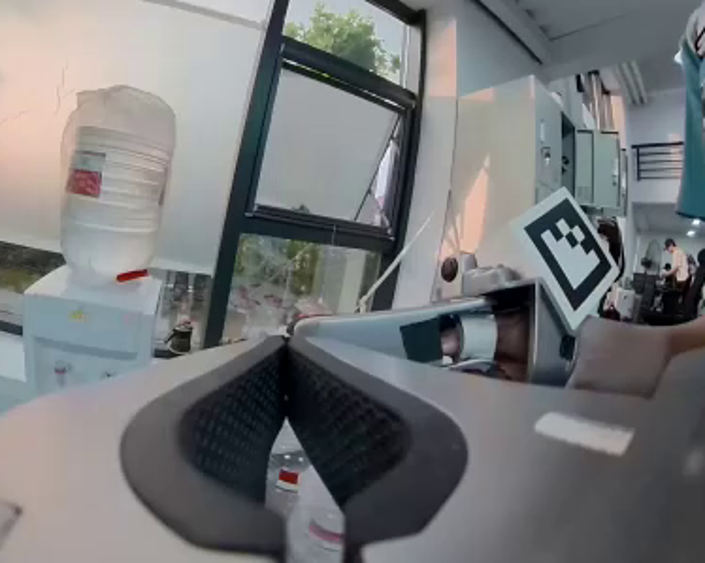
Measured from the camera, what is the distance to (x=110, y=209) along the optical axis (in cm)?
44.0

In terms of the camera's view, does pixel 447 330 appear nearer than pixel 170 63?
Yes

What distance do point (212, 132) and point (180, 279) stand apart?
66.0cm

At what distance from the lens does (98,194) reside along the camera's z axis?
16.33 inches

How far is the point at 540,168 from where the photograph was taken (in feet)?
3.367

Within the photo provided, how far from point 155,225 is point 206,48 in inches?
36.29

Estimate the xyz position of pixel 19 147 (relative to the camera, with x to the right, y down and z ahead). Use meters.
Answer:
(-1.264, -0.432, 0.538)

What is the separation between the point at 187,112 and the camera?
886 mm

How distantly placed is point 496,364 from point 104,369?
743 millimetres

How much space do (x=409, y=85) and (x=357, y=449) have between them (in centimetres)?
187.8

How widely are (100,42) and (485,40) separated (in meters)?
2.136

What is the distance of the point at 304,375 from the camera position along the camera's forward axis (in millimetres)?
103

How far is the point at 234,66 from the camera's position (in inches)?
36.42

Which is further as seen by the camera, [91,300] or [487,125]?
[487,125]

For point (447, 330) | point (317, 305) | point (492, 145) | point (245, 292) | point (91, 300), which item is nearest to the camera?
point (447, 330)

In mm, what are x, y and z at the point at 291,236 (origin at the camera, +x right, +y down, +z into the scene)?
(-269, -197, 1237)

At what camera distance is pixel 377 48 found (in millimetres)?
1360

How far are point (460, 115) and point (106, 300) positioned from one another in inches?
62.87

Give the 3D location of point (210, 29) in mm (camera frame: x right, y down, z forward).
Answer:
(-580, -1087, 807)

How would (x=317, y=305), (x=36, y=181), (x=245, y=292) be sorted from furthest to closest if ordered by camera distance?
(x=317, y=305) > (x=245, y=292) > (x=36, y=181)

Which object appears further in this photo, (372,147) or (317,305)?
(317,305)

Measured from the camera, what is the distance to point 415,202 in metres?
1.528

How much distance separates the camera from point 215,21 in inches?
31.77
